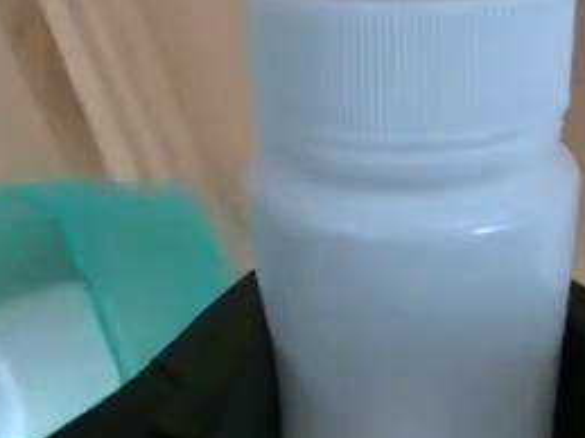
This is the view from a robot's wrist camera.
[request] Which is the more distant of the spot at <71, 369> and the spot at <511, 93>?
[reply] the spot at <71, 369>
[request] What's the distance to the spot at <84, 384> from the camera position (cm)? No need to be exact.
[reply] ~20 cm
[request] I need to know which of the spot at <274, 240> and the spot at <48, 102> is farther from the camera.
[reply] the spot at <48, 102>
